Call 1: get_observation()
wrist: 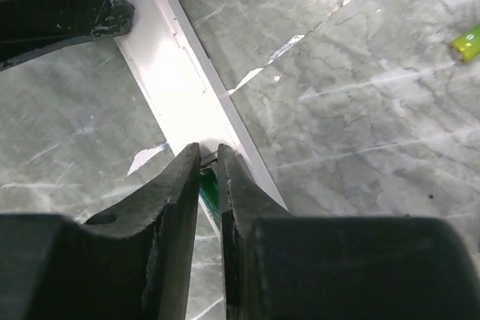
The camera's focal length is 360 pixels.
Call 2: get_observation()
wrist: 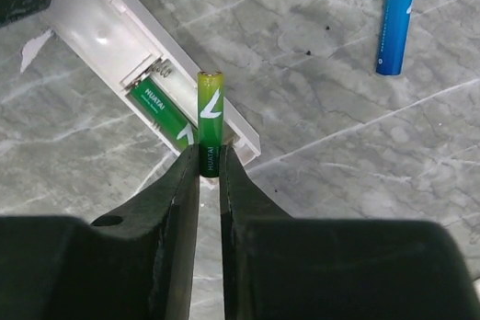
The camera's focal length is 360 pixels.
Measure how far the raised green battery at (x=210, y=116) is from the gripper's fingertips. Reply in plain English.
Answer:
Straight-line range from the fingertips to the raised green battery at (x=210, y=116): 1.8 centimeters.
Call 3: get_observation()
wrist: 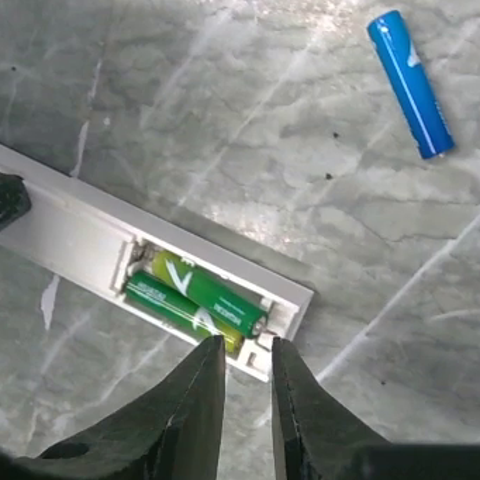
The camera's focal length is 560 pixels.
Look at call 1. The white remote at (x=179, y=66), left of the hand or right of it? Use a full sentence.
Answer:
With the gripper as reference, the white remote at (x=179, y=66) sits to the left.
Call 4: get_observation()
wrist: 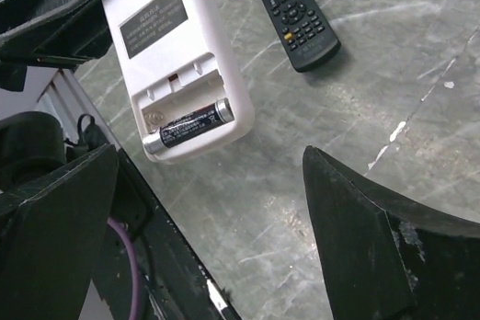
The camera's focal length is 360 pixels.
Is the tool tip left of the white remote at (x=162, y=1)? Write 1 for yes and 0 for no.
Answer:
0
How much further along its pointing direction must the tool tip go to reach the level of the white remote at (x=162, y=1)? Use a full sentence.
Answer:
For the fingertips to be even with the white remote at (x=162, y=1), the arm must advance 5.3 centimeters.
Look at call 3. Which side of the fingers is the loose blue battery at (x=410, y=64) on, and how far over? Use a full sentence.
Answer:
Centering the tool tip on the loose blue battery at (x=410, y=64) calls for a sideways translation of 4.6 centimeters right.
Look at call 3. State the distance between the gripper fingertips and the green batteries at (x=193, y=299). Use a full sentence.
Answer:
The separation between the fingertips and the green batteries at (x=193, y=299) measures 3.5 centimeters.
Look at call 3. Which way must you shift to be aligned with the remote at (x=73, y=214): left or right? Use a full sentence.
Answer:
Aligning the TCP with the remote at (x=73, y=214) requires a shift to the left.
